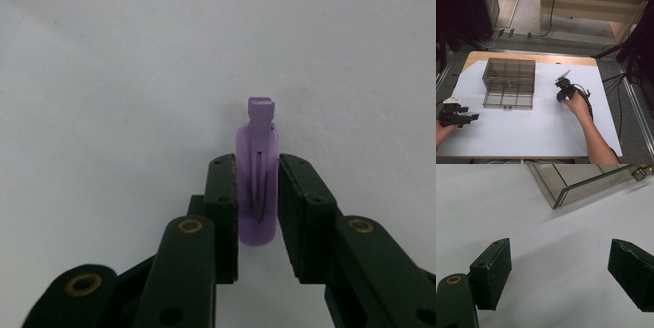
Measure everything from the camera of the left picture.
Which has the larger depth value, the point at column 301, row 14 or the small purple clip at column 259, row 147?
The point at column 301, row 14.
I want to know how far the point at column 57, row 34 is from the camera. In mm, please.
Around 123 millimetres.
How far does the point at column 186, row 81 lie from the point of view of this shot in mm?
Around 119 millimetres.
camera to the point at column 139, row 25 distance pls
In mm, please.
Around 119 millimetres.
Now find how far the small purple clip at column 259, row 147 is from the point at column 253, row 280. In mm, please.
Around 64 millimetres.
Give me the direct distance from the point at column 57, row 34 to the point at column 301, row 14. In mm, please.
Around 98 millimetres.
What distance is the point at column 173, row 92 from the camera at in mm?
Around 120 millimetres.
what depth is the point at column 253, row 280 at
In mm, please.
Around 123 millimetres.
